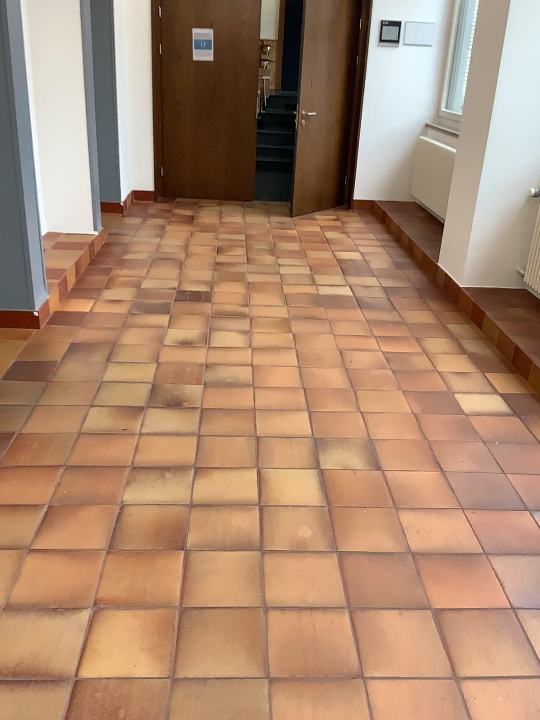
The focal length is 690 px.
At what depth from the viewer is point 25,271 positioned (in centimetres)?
390

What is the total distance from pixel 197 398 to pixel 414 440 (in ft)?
3.34

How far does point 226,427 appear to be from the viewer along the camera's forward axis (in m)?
3.01

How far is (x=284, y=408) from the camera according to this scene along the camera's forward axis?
3.22 meters

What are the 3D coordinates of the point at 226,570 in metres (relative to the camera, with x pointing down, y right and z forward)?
(0.66, -0.14, 2.16)

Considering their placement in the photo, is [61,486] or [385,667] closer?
[385,667]

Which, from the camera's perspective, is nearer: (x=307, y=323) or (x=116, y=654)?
(x=116, y=654)

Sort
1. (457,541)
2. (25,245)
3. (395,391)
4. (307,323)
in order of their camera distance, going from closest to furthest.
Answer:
(457,541) < (395,391) < (25,245) < (307,323)

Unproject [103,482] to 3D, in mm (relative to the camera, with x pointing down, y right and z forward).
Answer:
(456, -620, 2568)

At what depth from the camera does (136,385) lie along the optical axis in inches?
132

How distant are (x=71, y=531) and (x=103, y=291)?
258cm

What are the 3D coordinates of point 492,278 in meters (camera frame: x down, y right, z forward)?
(-0.56, 1.52, 4.70)

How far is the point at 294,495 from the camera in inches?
101

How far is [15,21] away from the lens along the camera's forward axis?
3.47 metres

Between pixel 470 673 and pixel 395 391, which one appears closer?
pixel 470 673

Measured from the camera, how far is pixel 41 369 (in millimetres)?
3449

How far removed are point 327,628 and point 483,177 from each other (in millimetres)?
3390

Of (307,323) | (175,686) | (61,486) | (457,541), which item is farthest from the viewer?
(307,323)

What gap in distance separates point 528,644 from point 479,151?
3.34 metres

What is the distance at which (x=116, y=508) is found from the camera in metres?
2.42

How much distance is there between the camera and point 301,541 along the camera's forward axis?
2.32m

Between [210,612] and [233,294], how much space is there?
2.94 metres

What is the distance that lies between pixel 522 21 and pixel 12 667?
422 cm
